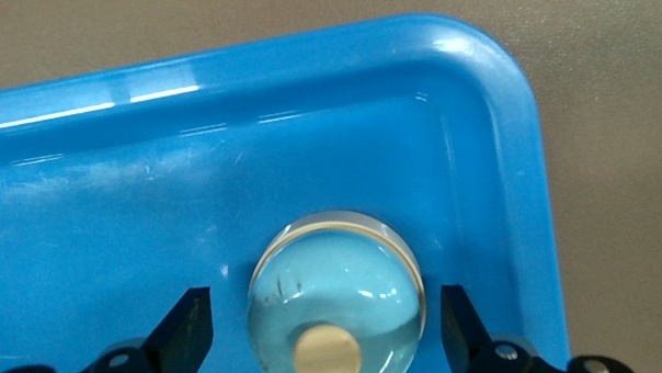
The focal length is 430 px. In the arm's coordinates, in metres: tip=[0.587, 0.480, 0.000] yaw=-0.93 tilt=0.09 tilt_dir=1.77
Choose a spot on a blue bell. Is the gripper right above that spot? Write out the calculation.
Blue bell: at (337, 300)
Going straight down, the gripper lands at: (325, 296)
Error right in the picture ≈ 0.008 m
Error up in the picture ≈ 0.014 m
Picture right, in the arm's axes = (cos(yaw), sin(yaw)) = (cos(-0.93), sin(-0.93)) = (0.598, -0.802)
Picture up, in the arm's axes = (-sin(yaw), cos(yaw)) = (0.802, 0.598)
Move = error right × picture right + error up × picture up = 0.008 × (0.598, -0.802) + 0.014 × (0.802, 0.598) = (0.016, 0.002) m
Target = tip + move = (0.587, 0.480) + (0.016, 0.002) = (0.603, 0.482) m
Distance to move = √(0.016² + 0.002²) = 0.016 m
Lined up (within 0.02 m)? 0.016 < 0.02, so yes
